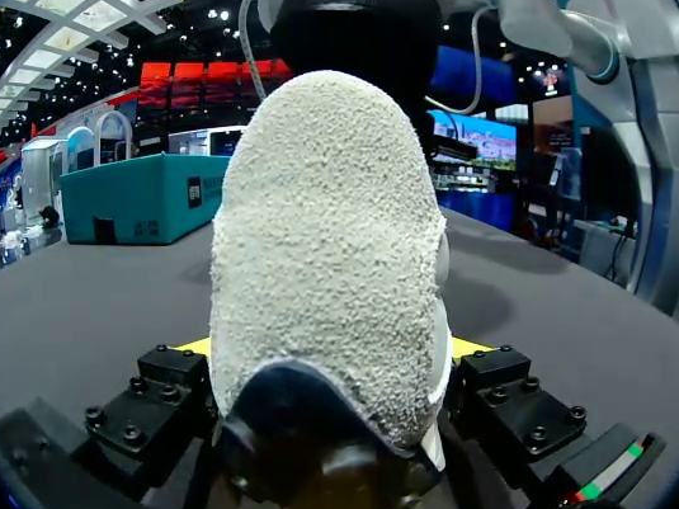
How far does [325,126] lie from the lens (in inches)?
2.12

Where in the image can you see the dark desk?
(62, 316)

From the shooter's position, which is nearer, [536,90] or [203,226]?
[203,226]

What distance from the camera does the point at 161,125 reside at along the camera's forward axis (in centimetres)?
395.1

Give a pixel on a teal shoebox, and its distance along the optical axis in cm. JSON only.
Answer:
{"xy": [138, 194], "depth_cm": 32.7}

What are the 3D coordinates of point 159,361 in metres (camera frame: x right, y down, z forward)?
(-0.055, 0.033, 0.064)

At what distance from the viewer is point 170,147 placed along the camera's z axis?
162.74 inches

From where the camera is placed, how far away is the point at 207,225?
0.495 meters

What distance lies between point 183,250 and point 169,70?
19.086 ft

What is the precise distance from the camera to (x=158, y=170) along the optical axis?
1.052 ft

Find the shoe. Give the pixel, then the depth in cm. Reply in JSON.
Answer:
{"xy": [329, 216], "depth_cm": 5.3}

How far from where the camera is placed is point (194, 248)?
13.87 inches

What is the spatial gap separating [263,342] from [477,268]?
0.986 ft

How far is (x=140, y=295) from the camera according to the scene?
0.205 meters

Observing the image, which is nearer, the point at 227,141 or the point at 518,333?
the point at 518,333

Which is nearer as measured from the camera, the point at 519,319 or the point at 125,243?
the point at 519,319

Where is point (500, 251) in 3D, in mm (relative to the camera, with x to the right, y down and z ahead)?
(240, -1, 350)

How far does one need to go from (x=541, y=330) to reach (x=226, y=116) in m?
5.349

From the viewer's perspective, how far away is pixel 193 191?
17.00 inches

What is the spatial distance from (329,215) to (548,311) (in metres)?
0.236
